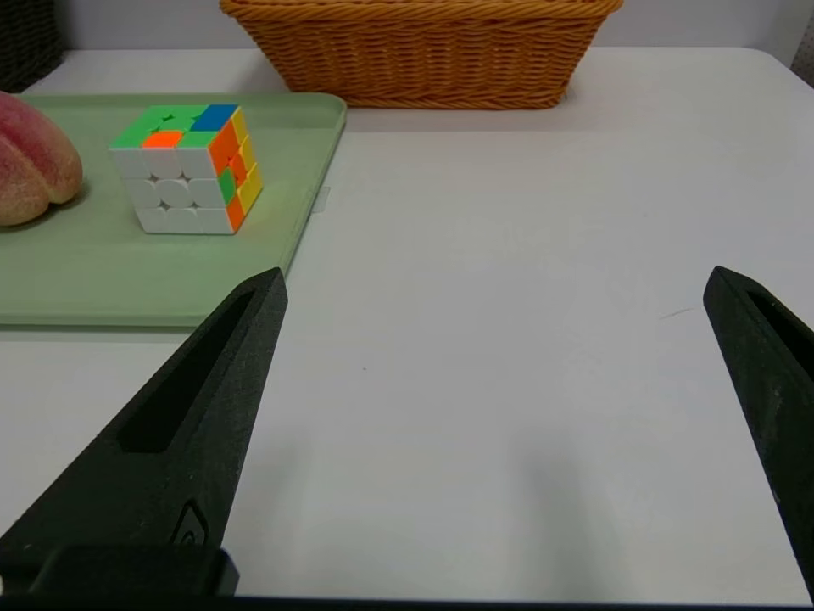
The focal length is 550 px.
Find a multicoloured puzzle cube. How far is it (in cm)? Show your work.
Location: (183, 149)
Edges: (119, 171), (259, 168)
Size in pixels = √((259 − 119)² + (171 − 168)²) = 140 px
Actual size ≈ 7.8 cm
Depth = focal length × actual size ÷ size in pixels = 550 × 7.8 ÷ 140 = 30.6 cm
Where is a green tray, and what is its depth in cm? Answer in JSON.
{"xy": [70, 270], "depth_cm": 29.9}
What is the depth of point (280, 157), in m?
0.390
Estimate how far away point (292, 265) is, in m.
0.302
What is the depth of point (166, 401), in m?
0.083
